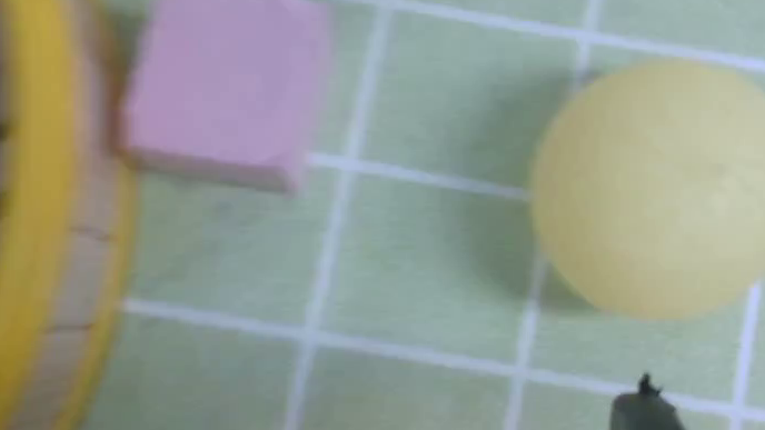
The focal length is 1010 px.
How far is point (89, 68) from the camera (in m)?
0.202
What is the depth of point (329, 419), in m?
0.231
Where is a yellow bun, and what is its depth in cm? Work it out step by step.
Pixel: (668, 156)
Opposite edges: (666, 60), (666, 318)
Span in the image = 318 - 60 = 258 px
True span ≈ 5.5 cm
Distance = focal length * true span / span in the image = 1010 * 5.5 / 258 = 21.5 cm
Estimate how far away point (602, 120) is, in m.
0.213
